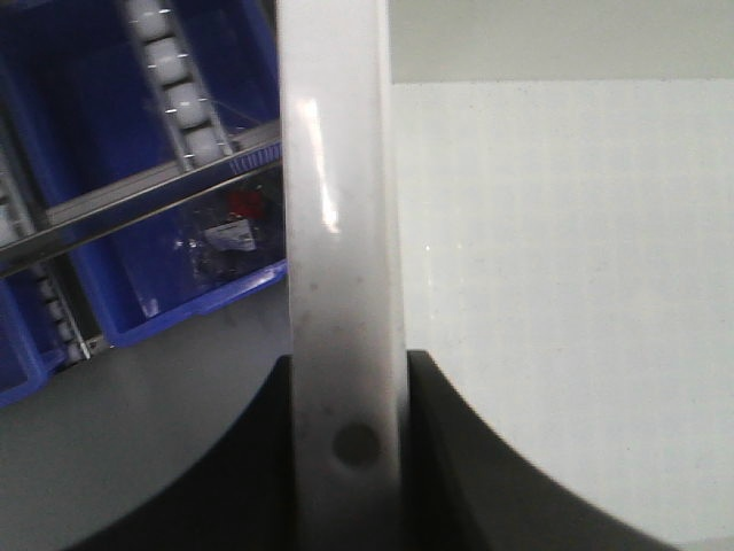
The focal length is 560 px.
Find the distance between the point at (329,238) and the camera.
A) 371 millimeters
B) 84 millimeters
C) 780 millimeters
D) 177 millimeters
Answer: B
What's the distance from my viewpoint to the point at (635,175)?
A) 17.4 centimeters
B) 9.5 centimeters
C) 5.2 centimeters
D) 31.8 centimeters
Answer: D
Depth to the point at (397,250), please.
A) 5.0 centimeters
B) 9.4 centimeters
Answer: B
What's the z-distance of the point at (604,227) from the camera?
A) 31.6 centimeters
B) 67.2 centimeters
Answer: A
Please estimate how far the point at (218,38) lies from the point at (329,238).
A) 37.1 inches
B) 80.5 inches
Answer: A
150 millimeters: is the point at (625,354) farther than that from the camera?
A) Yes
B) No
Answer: A
